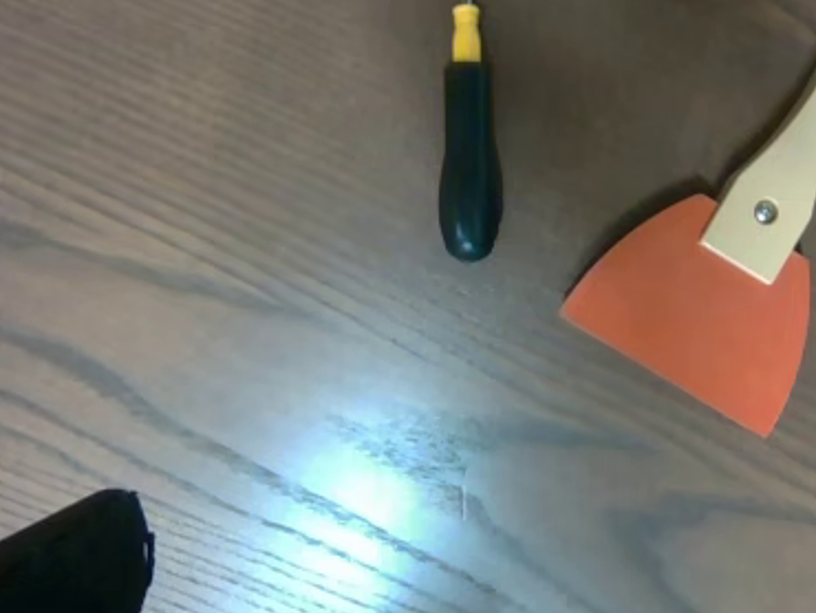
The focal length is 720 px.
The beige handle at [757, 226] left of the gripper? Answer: No
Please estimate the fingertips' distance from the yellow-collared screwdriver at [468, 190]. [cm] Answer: The straight-line distance between the gripper tips and the yellow-collared screwdriver at [468, 190] is 19.1 cm.
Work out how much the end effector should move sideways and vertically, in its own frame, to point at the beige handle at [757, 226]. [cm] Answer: In the end effector's frame, pointing the fingers straight at the beige handle at [757, 226] calls for a shift of 10.0 cm right and 3.1 cm down.
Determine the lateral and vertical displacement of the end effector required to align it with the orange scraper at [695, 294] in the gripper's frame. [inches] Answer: The sideways and vertical offset from the gripper's axis to the orange scraper at [695, 294] is 3.0 in right and 2.2 in down.
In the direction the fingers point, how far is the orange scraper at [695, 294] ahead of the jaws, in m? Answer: Ignoring sideways offset, the orange scraper at [695, 294] is ahead of the fingertips along the gripper's axis by 0.181 m.
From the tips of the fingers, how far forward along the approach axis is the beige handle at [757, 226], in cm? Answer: For the fingertips to be even with the beige handle at [757, 226], the arm must advance 19.1 cm.
